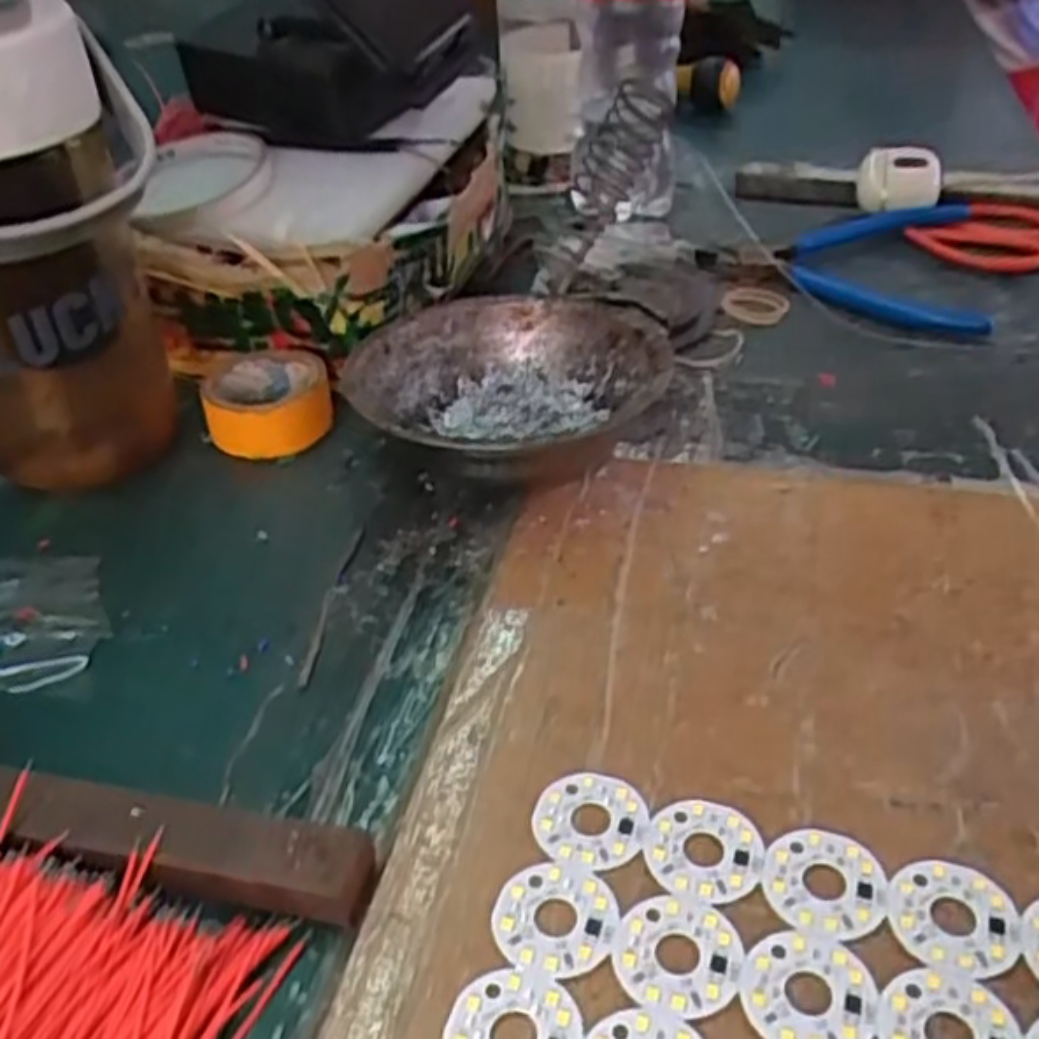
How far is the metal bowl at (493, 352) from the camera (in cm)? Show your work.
Edge pixels: (340, 375), (671, 375)
Actual span ≈ 13.8 cm
Span in the image = 671 - 340 = 331 px
Focal length ≈ 1040 px
Distance from the camera = focal length × actual span / span in the image = 1040 × 13.8 / 331 = 43.4 cm
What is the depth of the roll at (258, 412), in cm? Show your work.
Edge pixels: (200, 403), (333, 403)
Actual span ≈ 5.8 cm
Span in the image = 333 - 200 = 133 px
Distance from the camera = focal length × actual span / span in the image = 1040 × 5.8 / 133 = 45.4 cm
